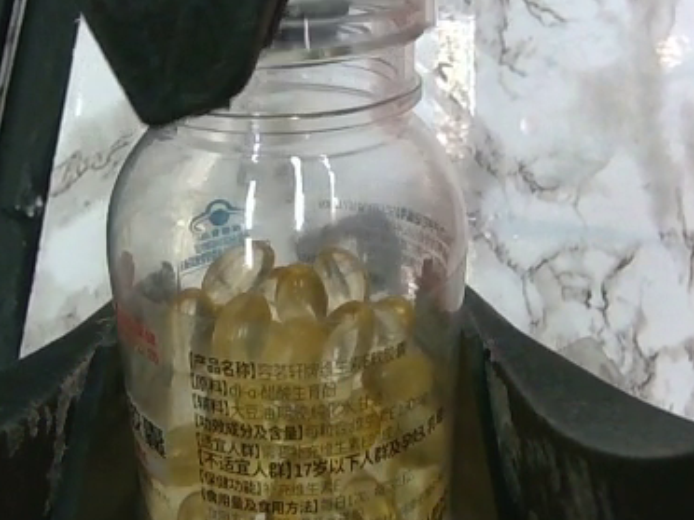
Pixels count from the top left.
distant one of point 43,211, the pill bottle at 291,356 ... Point 43,211
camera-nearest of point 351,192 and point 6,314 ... Point 351,192
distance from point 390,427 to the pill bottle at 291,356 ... 18mm
